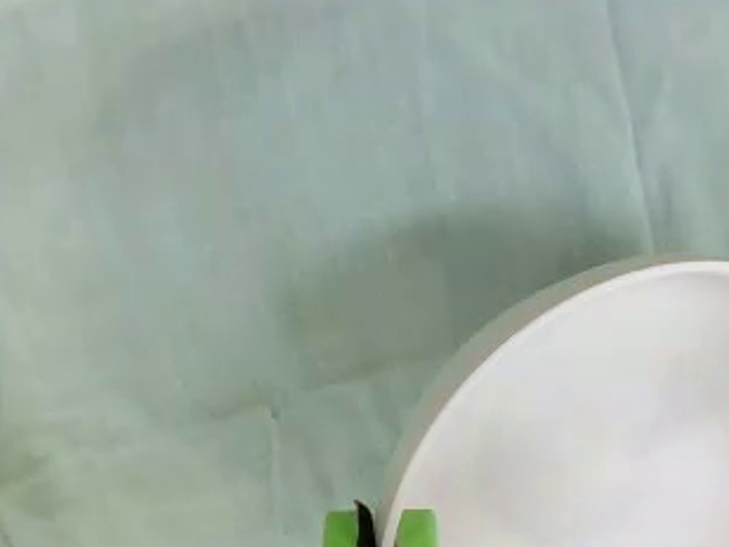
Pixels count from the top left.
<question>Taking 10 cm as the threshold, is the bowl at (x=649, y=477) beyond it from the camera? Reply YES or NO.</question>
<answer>YES</answer>
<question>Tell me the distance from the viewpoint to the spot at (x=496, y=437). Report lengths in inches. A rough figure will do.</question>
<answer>approx. 7 in</answer>
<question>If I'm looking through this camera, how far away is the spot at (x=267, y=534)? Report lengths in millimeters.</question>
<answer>approx. 221 mm</answer>
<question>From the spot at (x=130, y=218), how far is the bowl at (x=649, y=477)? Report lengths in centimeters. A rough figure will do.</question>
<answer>approx. 13 cm</answer>
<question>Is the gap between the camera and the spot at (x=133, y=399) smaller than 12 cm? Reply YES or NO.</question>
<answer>NO</answer>
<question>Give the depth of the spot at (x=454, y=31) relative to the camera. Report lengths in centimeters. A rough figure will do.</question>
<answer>approx. 20 cm</answer>
